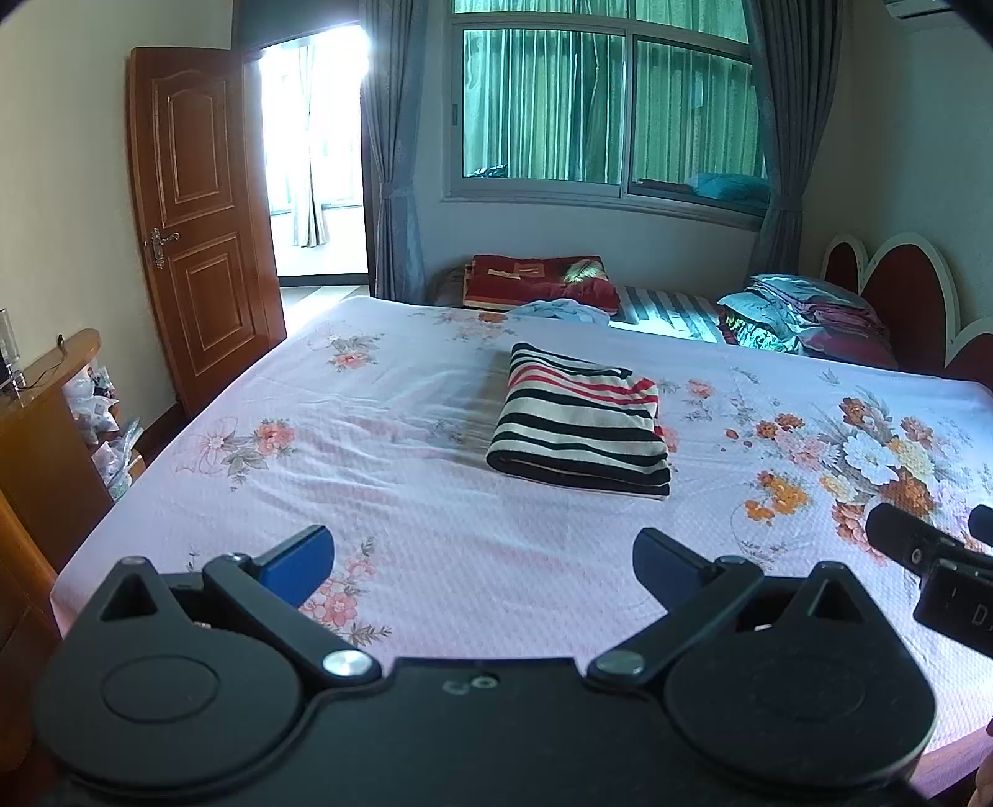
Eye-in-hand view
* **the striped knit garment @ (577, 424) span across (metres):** 0.21
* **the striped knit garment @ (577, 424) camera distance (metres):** 0.56
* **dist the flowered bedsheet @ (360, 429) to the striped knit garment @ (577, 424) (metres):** 0.28
